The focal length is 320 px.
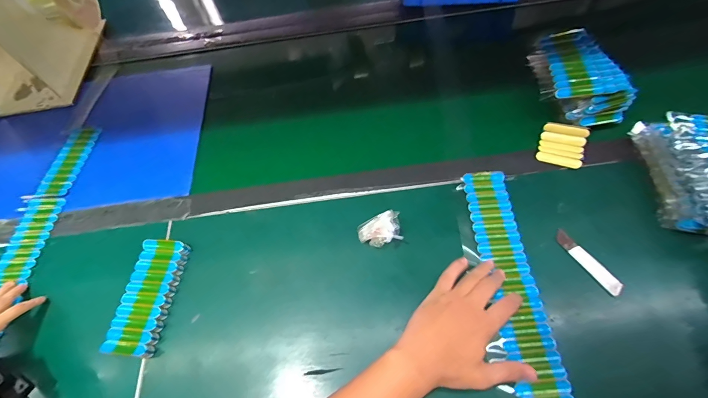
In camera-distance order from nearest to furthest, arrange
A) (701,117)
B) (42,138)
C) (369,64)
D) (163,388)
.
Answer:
(163,388)
(701,117)
(42,138)
(369,64)

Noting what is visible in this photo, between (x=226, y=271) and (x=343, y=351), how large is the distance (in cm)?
20.5

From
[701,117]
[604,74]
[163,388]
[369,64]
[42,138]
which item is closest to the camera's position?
[163,388]

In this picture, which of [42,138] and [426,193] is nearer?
[426,193]

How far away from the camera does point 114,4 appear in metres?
1.047

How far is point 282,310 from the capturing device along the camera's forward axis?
43.9cm

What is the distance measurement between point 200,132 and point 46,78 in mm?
367

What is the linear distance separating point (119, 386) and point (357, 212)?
402 mm

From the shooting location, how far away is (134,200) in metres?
0.547

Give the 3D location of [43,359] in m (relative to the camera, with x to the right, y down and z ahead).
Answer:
(-0.415, 0.214, 0.432)

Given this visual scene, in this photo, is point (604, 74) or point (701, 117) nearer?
point (701, 117)

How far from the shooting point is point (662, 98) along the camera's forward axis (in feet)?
2.731

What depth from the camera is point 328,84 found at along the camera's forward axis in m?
0.960

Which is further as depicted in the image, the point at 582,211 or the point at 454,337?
the point at 582,211

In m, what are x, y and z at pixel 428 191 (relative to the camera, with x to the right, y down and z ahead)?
(0.116, -0.011, 0.506)

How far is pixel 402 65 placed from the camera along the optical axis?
35.44 inches

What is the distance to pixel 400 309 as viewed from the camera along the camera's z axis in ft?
1.415

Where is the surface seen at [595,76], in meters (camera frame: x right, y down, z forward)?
(0.375, -0.190, 0.503)

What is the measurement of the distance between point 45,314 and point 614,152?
89.7 cm

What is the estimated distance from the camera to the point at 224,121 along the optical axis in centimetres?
61.9

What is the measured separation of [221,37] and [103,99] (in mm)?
290

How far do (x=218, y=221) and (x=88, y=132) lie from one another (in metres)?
0.367

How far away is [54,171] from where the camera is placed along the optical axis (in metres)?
0.586
